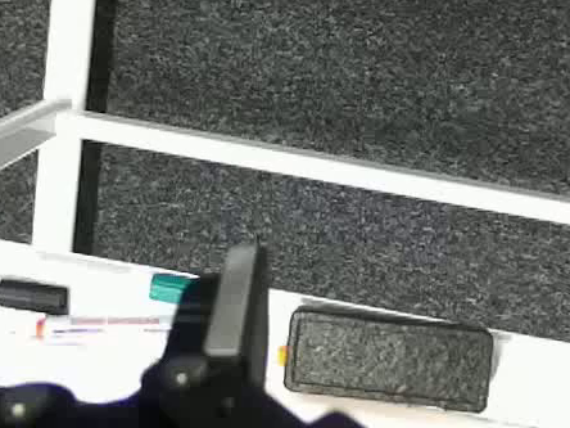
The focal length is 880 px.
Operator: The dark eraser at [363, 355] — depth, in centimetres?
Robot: 53.8
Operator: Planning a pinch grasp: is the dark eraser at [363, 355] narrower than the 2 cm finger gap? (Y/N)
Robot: N.
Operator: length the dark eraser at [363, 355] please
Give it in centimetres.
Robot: 12.5
